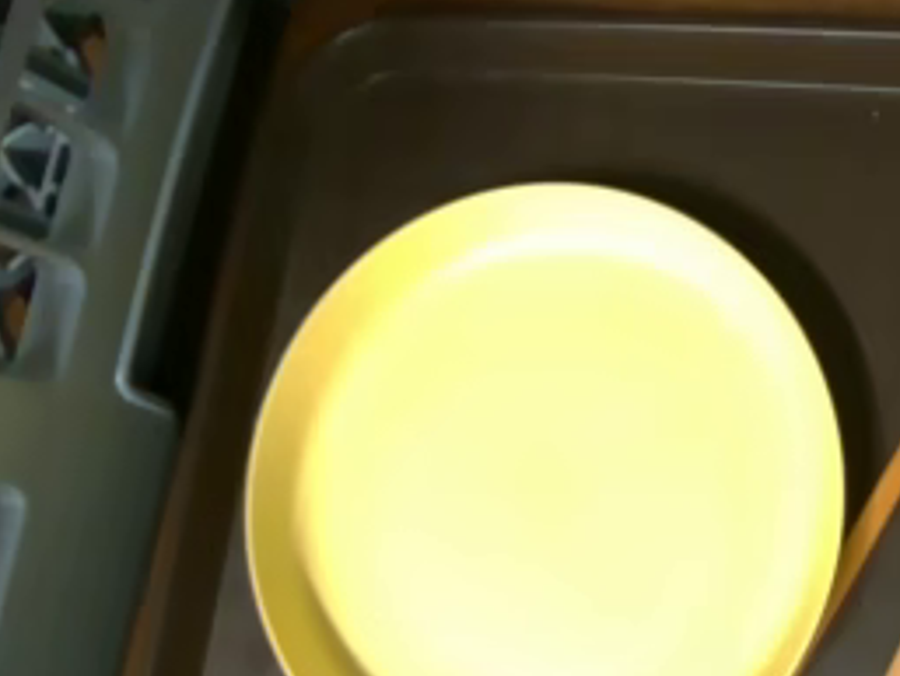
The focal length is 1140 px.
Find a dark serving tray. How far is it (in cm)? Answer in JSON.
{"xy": [873, 152], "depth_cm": 32.9}
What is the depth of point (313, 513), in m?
0.365
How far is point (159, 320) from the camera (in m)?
0.380
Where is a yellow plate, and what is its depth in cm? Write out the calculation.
Location: (548, 450)
Edges: (246, 504), (842, 504)
Apparent span = 842 - 246 = 596 px
Actual span ≈ 18.4 cm
Depth = focal length * actual span / apparent span = 1140 * 18.4 / 596 = 35.2 cm
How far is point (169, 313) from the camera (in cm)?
38.3
